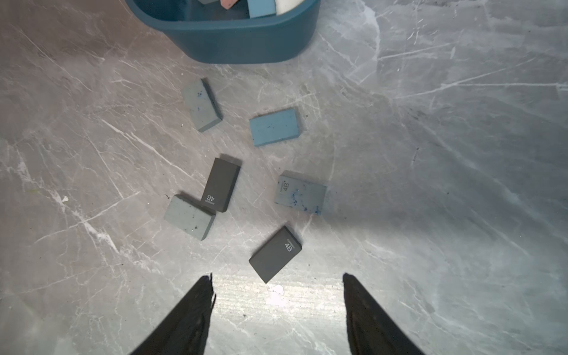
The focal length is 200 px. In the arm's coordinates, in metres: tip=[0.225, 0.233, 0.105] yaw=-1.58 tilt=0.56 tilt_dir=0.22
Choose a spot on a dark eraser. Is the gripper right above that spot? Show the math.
Dark eraser: pixel (282, 247)
Going straight down, the gripper lands at: (291, 242)
Error right in the image: about -0.008 m
Error up in the image: about -0.004 m
Image right, in the arm's axes = (cos(yaw), sin(yaw)) = (cos(-1.58), sin(-1.58)) = (-0.009, -1.000)
Image up, in the arm's axes = (-sin(yaw), cos(yaw)) = (1.000, -0.009)
Move = error right * image right + error up * image up = -0.008 * (-0.009, -1.000) + (-0.004) * (1.000, -0.009) = (-0.004, 0.008) m
New position = tip + move = (0.225, 0.233) + (-0.004, 0.008) = (0.221, 0.241) m
Distance to move = sqrt((-0.004)^2 + 0.008^2) = 0.009 m
Lined up (within 0.02 m)? 0.009 < 0.02, so yes
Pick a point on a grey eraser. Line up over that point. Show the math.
Grey eraser: pixel (186, 215)
Going straight down, the gripper lands at: (291, 242)
Error right in the image: about -0.101 m
Error up in the image: about 0.020 m
Image right, in the arm's axes = (cos(yaw), sin(yaw)) = (cos(-1.58), sin(-1.58)) = (-0.009, -1.000)
Image up, in the arm's axes = (-sin(yaw), cos(yaw)) = (1.000, -0.009)
Move = error right * image right + error up * image up = -0.101 * (-0.009, -1.000) + 0.020 * (1.000, -0.009) = (0.021, 0.101) m
New position = tip + move = (0.225, 0.233) + (0.021, 0.101) = (0.246, 0.334) m
Distance to move = sqrt(0.021^2 + 0.101^2) = 0.103 m
Lined up already (within 0.02 m)? 0.103 >= 0.02, so no
